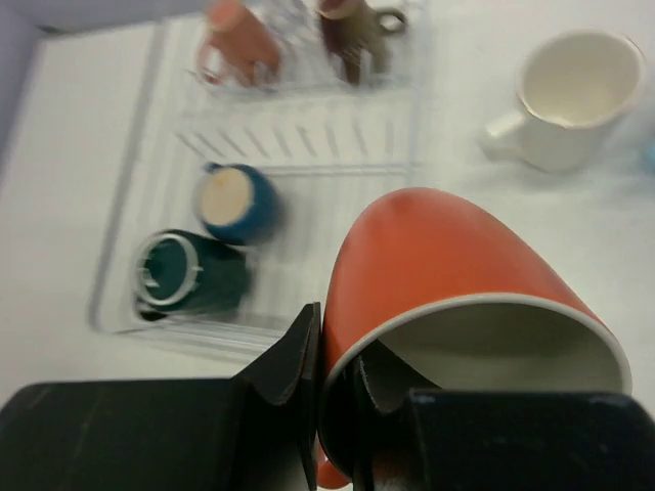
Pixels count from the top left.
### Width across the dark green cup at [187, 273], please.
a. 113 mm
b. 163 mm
a

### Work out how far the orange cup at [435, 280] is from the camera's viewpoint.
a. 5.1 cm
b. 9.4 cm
b

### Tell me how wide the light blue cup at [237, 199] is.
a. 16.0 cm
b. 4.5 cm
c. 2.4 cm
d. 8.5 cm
d

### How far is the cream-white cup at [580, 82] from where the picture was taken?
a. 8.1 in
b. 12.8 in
b

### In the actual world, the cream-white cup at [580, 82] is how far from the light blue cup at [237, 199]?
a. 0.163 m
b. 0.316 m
b

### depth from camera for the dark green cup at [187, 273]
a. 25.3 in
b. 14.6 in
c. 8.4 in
b

